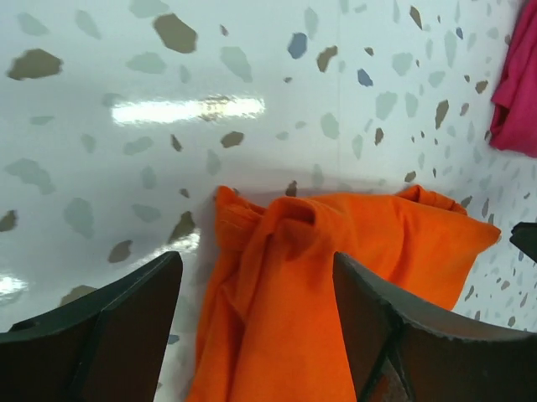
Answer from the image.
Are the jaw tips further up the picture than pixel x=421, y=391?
yes
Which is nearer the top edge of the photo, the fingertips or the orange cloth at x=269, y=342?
the fingertips
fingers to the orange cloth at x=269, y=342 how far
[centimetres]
6.1 centimetres
